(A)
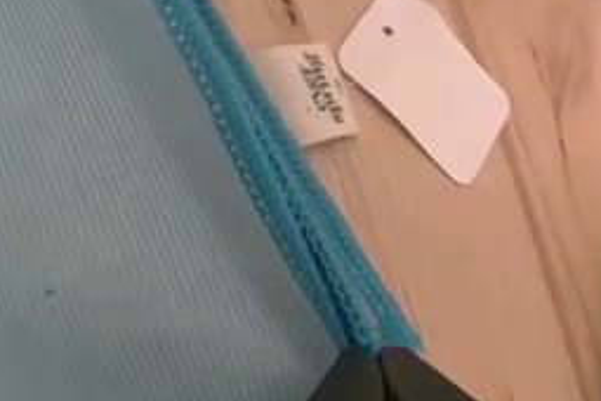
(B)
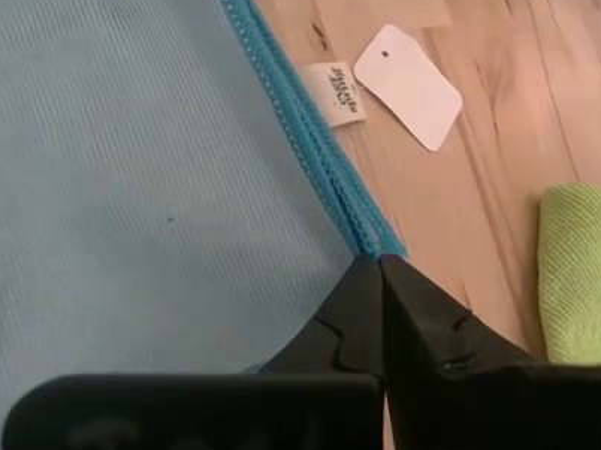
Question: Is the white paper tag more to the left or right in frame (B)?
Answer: Right

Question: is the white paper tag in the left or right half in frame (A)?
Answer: Right

